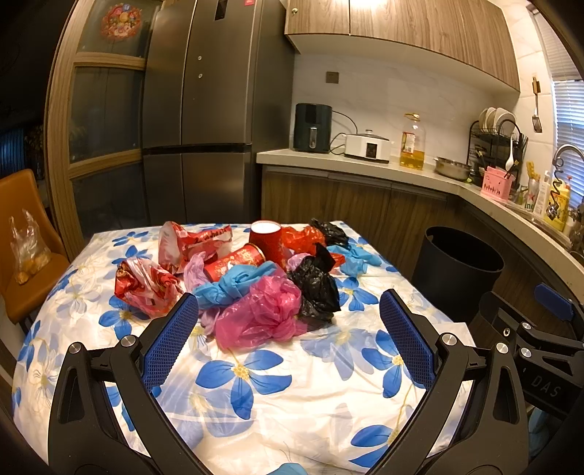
Input: Distance from camera: which is greater, the floral tablecloth at pixel (262, 395) or the red paper cup at pixel (266, 239)?
Output: red paper cup
Input: the depth at the blue glove at pixel (233, 285)? Give it in m.
Output: 0.265
Input: Please tell me whether the pink plastic bag at pixel (262, 314) or the spot at pixel (315, 156) is farther from the camera.
Output: spot at pixel (315, 156)
Input: How far off is the spot at pixel (429, 284) from whoever took this picture? Give it in m.
Output: 0.392
Input: Is the spot at pixel (309, 200) nearer to the point the photo was taken from than the black bag at pixel (318, 285)?
Output: No.
Input: What's the z-distance of the spot at pixel (238, 312) from the camera? Give it in m.
Output: 0.243
Input: Given the spot at pixel (294, 311) and the spot at pixel (203, 82), return the one closer to the camera.
Output: spot at pixel (294, 311)
Input: At what distance from the camera does the spot at pixel (298, 298) appear? Give it in m.
Output: 0.262
